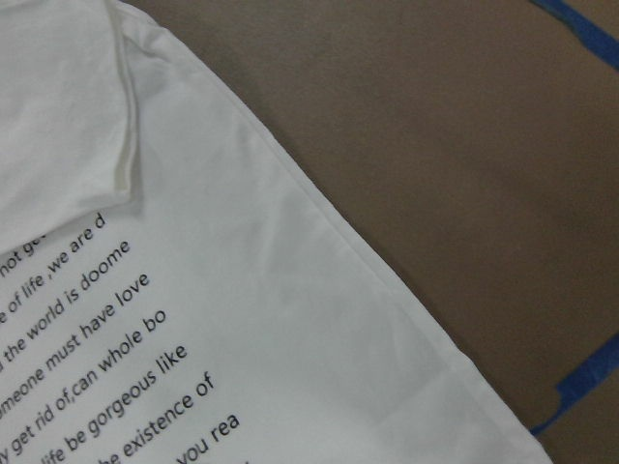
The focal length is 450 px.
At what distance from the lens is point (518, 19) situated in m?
0.195

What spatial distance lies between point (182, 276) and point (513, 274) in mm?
155

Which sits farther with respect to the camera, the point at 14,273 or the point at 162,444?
the point at 14,273

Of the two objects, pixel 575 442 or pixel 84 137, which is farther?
pixel 84 137

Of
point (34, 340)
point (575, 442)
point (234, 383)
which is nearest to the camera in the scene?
point (575, 442)

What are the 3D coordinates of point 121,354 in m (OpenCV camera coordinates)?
(-0.098, 0.064, 0.232)

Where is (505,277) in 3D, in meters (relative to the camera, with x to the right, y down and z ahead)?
(0.082, 0.020, 0.187)

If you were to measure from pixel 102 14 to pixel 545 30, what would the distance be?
0.229 metres

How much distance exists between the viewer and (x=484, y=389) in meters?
0.184

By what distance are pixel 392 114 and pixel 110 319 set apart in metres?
0.177

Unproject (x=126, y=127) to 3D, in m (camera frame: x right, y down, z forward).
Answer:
(-0.100, -0.056, 0.243)

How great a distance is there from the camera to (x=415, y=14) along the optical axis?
0.209 m

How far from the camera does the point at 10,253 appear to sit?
0.261 meters

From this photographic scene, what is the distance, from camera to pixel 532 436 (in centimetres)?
17.8

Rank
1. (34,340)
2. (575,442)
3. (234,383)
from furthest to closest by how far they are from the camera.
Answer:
(34,340) → (234,383) → (575,442)

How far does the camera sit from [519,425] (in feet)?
0.586

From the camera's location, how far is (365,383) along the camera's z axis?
7.74 inches

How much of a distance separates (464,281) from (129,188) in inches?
6.89

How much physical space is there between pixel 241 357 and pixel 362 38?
16.4cm

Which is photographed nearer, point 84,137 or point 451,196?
point 451,196

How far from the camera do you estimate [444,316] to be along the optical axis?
0.193 m

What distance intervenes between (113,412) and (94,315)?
51mm

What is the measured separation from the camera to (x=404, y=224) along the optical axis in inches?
7.91
